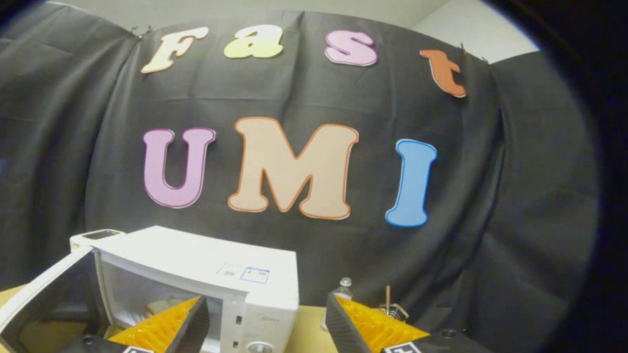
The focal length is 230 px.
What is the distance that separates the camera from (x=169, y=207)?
620 millimetres

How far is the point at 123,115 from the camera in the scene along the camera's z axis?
0.623 metres

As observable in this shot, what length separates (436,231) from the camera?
2.210ft

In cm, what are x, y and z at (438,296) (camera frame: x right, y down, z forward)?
(53.4, 49.6, 67.7)

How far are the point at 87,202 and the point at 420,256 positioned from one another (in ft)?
4.309

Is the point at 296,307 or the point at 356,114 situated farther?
the point at 356,114

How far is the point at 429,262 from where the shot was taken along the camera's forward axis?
673 millimetres

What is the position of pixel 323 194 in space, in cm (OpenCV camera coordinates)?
(2.9, 5.9, 66.4)

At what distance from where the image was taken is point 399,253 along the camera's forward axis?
0.668 m

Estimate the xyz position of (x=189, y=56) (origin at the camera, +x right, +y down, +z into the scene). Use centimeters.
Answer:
(-43.7, -56.2, 66.7)

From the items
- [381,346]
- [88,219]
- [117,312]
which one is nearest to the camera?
[381,346]

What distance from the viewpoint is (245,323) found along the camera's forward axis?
0.256 metres

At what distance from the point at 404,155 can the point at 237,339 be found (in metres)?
0.708

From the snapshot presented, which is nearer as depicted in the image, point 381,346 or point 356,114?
point 381,346

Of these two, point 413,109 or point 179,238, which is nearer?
point 179,238

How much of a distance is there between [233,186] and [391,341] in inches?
25.14

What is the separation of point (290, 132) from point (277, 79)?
0.713ft

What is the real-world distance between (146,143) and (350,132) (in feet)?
2.266

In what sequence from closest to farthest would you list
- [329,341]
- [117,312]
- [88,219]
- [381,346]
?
[381,346]
[117,312]
[329,341]
[88,219]

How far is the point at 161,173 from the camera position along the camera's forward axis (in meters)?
0.621

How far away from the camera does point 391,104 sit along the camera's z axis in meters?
0.698

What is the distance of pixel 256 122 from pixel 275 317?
595mm

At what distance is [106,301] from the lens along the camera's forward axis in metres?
0.252
